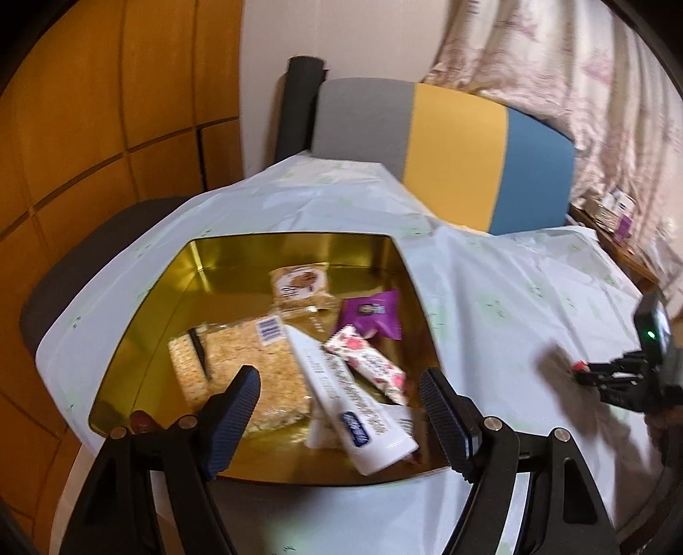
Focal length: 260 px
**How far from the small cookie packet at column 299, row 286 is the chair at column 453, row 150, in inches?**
34.6 inches

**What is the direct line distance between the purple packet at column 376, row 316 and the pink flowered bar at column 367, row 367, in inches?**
1.9 inches

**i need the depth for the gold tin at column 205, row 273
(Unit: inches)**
13.3 inches

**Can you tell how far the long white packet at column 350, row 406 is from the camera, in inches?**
7.2 inches

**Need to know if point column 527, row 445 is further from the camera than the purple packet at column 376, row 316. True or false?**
False

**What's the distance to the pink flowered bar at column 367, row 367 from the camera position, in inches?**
8.3 inches

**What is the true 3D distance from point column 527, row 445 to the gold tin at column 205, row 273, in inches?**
15.1 inches

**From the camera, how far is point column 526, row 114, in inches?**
26.4 inches

